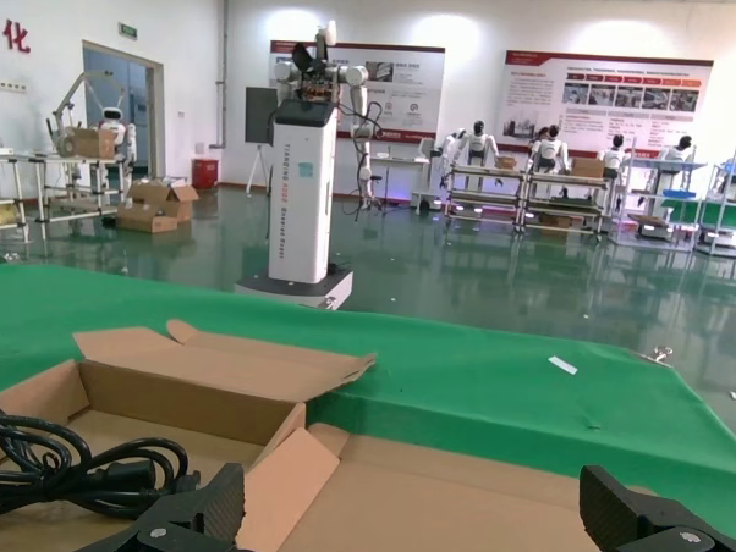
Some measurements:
**Question:** From the camera, how far is the spot at pixel (553,259) (m)? A rough figure will do. Leave out the unit.
**Answer:** 4.7

**Question:** From the camera, how far is the spot at pixel (577,272) (m)? A rough figure will do. Leave out the unit.
**Answer:** 4.3

**Question:** From the camera, how far is the spot at pixel (176,387) (m)? A rough figure will do. Leave out the unit.
**Answer:** 0.5

**Question:** From the camera, how far is the spot at pixel (384,217) (m)? A rough figure will do. Leave out the unit.
**Answer:** 6.0

**Question:** From the camera, how far is the spot at pixel (439,3) (m)? A rough figure will do. Leave out the unit.
**Answer:** 6.0

**Question:** From the camera, how far is the spot at pixel (473,137) (m)? A rough figure will do. Leave out the unit.
**Answer:** 6.1

**Question:** How much distance separates the camera from the spot at pixel (102,436) (m)? A rough figure will do. Leave out the unit.
**Answer:** 0.5

